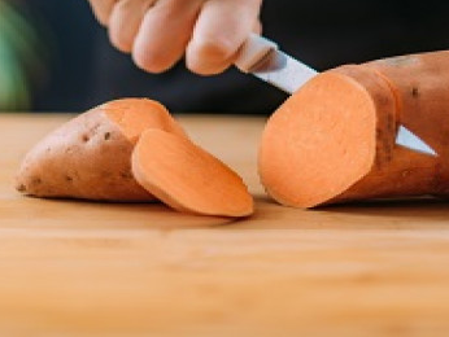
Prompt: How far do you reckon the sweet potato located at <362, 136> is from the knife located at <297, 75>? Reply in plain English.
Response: The distance from the sweet potato located at <362, 136> to the knife located at <297, 75> is 82 millimetres.

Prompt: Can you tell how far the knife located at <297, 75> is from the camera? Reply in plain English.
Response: The z-distance from the camera to the knife located at <297, 75> is 1175 millimetres.

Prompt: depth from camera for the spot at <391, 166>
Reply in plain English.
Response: The distance from the camera to the spot at <391, 166> is 1107 millimetres.

